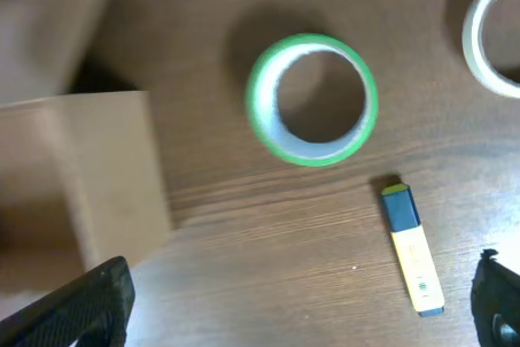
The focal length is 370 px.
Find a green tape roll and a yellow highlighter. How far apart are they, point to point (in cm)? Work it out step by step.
Green tape roll: at (300, 152), depth ≈ 27.3 cm
Yellow highlighter: at (406, 231), depth ≈ 29.7 cm
Difference across the image ≈ 10.6 cm
Depth difference = 29.7 - 27.3 = 2.4 cm
Straight-line distance = √(difference across the image² + depth difference²) = √(10.6² + 2.4²) = 10.9 cm
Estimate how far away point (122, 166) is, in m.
0.291
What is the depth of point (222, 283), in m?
0.347
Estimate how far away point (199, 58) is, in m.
0.312
